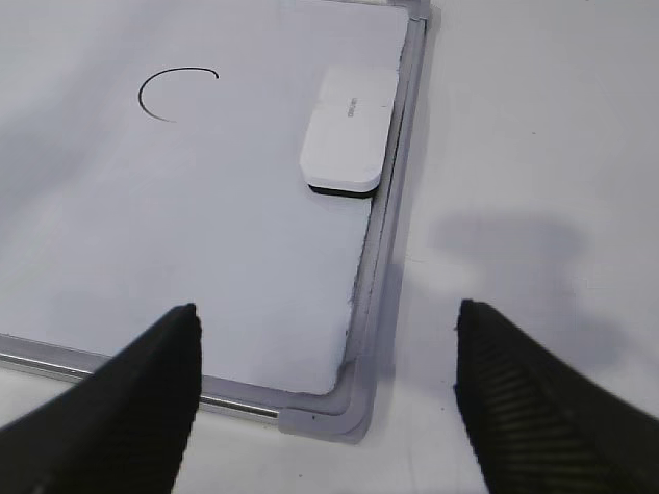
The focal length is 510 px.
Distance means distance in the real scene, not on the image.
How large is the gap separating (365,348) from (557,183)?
0.197 m

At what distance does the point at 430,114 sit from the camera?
426mm

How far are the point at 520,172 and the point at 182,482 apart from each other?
30.8 cm

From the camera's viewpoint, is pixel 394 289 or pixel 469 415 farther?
pixel 394 289

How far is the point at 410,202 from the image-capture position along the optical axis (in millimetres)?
377

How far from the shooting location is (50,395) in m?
0.298

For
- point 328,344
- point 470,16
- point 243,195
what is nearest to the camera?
point 328,344

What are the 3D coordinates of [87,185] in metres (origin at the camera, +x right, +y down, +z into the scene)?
(-0.183, -0.047, 0.389)

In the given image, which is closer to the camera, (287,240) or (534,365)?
(534,365)

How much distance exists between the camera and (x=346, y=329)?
12.18 inches

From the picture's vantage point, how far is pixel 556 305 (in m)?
0.327

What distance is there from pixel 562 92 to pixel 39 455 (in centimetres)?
46.7

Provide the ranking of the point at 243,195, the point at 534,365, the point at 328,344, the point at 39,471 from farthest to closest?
the point at 243,195
the point at 328,344
the point at 534,365
the point at 39,471

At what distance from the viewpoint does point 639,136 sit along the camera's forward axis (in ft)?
1.325

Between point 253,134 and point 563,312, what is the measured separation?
0.864 ft

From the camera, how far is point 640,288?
0.331m

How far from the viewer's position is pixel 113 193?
0.383 meters

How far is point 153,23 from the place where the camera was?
50.4 centimetres

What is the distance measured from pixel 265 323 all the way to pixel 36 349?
13.8 cm

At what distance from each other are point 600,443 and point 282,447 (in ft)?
0.782

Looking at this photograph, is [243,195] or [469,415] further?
[243,195]

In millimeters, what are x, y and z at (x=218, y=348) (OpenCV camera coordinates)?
(-67, 61, 310)

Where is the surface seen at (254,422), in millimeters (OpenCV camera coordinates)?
(-42, 97, 288)
